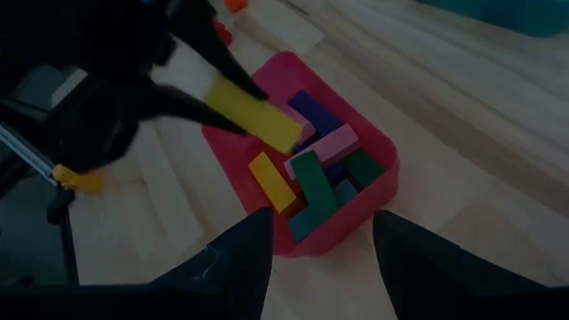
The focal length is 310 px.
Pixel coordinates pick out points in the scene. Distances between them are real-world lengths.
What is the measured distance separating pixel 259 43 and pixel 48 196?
44.8cm

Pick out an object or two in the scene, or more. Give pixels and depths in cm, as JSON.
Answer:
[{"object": "long yellow block", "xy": [253, 110], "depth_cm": 22.5}]

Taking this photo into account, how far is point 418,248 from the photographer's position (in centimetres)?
7.3

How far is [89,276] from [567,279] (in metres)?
0.512

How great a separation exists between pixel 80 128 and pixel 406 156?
261 mm

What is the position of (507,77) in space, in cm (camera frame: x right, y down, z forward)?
(20.4, -7.5, 27.8)

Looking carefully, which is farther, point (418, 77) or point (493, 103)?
point (418, 77)

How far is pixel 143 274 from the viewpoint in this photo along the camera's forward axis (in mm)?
383

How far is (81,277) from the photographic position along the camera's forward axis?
43.3 centimetres

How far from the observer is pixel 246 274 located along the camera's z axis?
70mm

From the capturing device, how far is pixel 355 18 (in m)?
0.398

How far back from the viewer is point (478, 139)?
0.878 feet

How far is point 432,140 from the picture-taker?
0.287 meters

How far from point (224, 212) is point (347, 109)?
186 mm

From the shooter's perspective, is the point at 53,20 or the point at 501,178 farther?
the point at 501,178

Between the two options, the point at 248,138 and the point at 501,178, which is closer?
the point at 501,178

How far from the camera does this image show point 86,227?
47.4cm

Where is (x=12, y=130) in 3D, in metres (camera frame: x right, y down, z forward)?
(-0.469, -0.052, 0.559)
